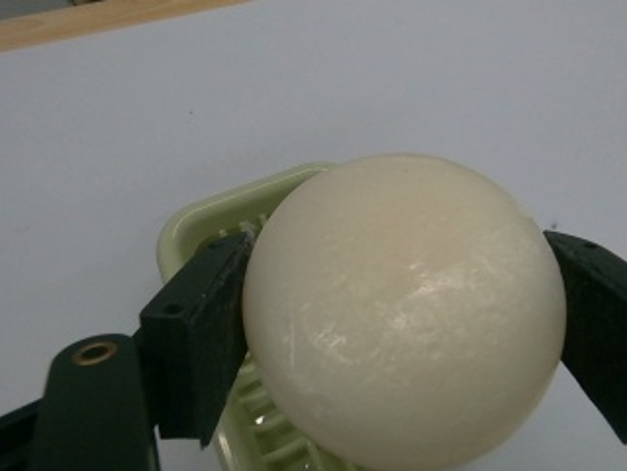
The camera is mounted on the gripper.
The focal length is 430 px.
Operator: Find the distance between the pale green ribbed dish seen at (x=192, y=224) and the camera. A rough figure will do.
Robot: Roughly 168mm.
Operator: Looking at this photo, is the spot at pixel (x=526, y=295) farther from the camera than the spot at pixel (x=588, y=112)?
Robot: No.
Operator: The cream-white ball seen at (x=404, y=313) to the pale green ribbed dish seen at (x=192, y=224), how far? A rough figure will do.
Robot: Roughly 116mm.
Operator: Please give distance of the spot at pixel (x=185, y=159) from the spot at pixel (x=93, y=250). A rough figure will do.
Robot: Roughly 61mm.
